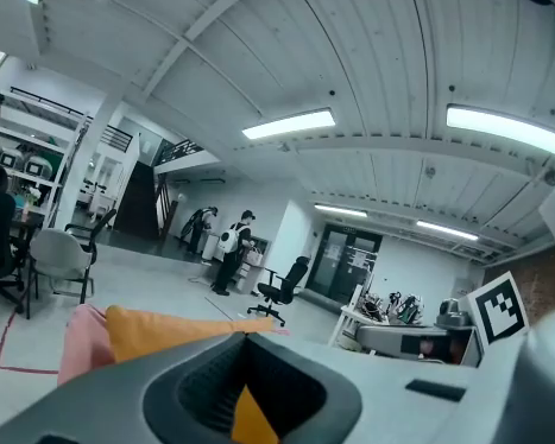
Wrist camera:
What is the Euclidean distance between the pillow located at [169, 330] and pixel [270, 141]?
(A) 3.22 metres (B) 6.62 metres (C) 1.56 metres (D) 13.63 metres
(A)
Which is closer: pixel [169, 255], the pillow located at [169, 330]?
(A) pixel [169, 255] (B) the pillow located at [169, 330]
(B)
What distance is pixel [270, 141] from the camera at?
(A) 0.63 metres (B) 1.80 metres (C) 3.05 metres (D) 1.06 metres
(C)
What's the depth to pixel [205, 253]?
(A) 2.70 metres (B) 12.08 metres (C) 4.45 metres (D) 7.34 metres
(C)
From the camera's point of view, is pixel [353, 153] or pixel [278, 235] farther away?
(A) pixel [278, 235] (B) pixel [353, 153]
(A)
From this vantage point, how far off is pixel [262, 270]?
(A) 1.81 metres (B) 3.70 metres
(B)
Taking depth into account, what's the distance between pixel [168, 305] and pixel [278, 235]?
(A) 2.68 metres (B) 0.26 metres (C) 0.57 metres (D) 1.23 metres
(A)
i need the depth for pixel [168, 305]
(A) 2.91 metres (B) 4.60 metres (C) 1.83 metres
(C)
